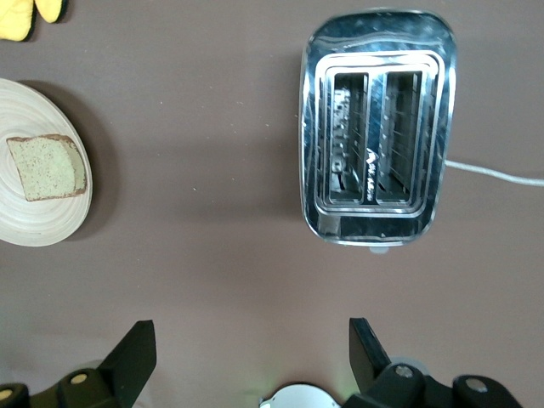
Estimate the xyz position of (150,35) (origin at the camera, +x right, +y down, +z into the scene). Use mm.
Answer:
(-196, -269, 515)

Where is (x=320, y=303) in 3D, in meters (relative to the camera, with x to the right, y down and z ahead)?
(0.087, 0.186, 0.619)

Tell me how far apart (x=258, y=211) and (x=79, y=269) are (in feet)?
1.32

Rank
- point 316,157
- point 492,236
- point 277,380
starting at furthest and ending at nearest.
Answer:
point 277,380 → point 492,236 → point 316,157

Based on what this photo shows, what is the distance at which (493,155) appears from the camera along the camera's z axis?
50.1cm

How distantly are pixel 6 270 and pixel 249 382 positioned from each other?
57.1cm

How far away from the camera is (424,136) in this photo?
34.5 cm

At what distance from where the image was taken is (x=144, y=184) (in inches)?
23.41

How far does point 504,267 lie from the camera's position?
552 millimetres

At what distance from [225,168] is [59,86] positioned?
0.32 metres

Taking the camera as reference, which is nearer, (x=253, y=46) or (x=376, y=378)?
(x=376, y=378)

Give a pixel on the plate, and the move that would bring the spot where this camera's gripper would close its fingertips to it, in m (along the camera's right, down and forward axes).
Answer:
[34, 222], offset (-0.446, -0.027, 0.457)

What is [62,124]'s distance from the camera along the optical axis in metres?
0.54

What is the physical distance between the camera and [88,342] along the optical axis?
72.6 cm

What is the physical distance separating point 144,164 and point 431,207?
1.527 ft

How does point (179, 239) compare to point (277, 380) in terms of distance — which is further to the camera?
point (277, 380)

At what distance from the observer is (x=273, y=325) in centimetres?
64.8

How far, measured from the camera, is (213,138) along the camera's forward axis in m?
0.55
